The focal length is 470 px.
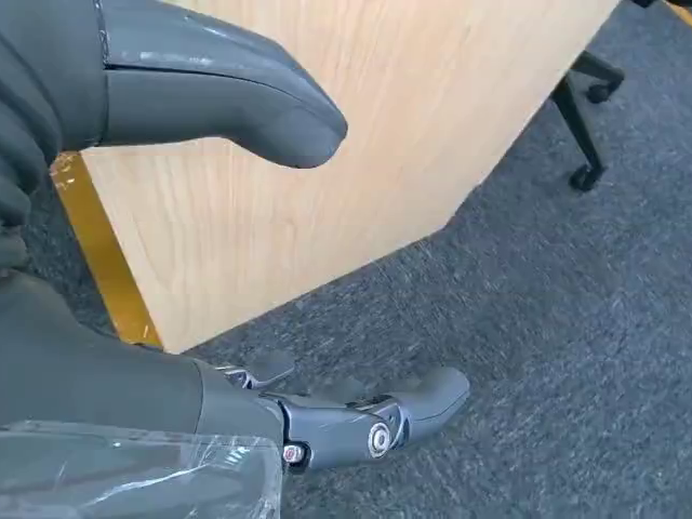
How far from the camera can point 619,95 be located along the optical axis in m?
1.503

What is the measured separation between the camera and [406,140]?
1.930 feet

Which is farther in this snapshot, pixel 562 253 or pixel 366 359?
pixel 562 253

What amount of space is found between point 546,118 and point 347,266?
0.832 meters

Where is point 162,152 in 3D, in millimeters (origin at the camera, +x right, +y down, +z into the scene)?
(-148, -86, 378)

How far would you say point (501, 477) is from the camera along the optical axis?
843 millimetres

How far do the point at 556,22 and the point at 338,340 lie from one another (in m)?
0.601

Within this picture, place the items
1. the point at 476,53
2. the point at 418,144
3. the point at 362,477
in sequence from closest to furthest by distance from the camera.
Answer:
the point at 476,53
the point at 418,144
the point at 362,477

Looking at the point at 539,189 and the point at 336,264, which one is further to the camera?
the point at 539,189

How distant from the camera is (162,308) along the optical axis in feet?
2.039

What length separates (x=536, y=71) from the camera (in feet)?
2.059

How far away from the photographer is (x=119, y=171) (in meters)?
0.369

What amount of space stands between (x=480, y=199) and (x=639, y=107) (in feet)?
2.651

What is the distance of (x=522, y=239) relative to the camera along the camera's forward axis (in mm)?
1109

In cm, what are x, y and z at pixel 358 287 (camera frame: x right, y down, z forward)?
(2.5, 5.5, 93.5)

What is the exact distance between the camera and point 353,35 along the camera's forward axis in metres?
0.380

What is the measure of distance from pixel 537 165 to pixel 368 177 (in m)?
0.792

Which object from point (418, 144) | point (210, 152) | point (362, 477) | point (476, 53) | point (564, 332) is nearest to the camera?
point (210, 152)

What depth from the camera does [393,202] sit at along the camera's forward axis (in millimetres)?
748

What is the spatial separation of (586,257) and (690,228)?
416 millimetres

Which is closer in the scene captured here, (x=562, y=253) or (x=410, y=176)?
(x=410, y=176)

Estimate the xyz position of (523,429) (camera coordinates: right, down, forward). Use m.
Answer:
(0.343, 0.328, 0.895)

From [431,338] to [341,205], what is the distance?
0.402 meters
